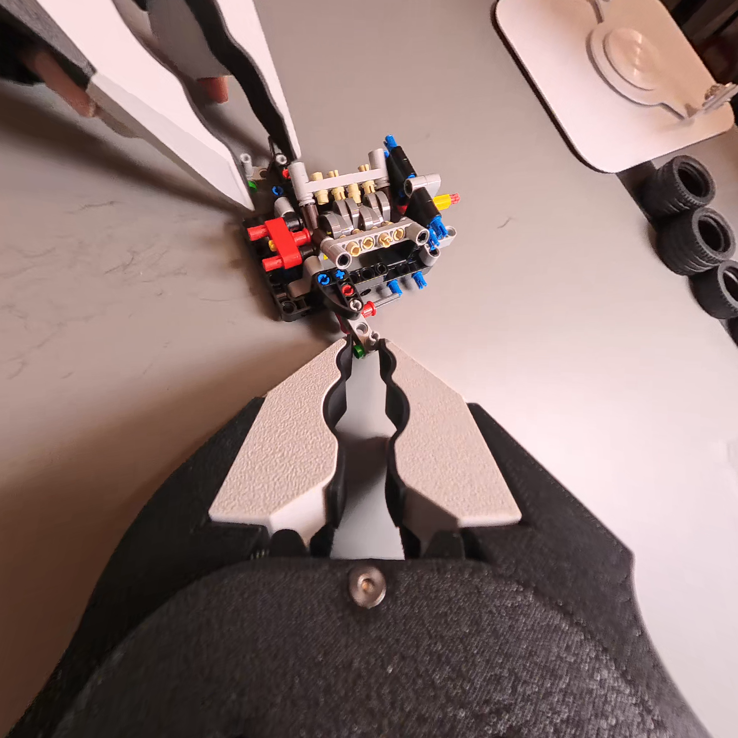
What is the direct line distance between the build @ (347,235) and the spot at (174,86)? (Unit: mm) Roughly 79 millimetres in a straight line.
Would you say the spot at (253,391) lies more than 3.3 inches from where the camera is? yes
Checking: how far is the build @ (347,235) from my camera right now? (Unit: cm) The camera is 14.0 centimetres from the build @ (347,235).
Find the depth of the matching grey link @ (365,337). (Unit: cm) About 13.8 centimetres from the camera.
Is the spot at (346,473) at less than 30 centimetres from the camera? yes
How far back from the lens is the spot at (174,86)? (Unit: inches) 4.4 inches or so.
